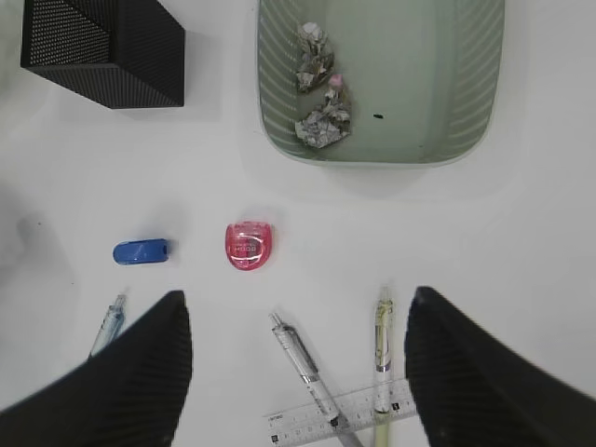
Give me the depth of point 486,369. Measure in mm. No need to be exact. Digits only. 80
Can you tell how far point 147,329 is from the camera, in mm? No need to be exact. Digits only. 95
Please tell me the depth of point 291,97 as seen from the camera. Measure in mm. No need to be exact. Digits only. 379
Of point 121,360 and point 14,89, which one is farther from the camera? point 14,89
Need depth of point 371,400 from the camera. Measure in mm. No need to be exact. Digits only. 361
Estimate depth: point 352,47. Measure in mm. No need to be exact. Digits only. 386
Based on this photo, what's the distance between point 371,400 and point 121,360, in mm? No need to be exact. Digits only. 316
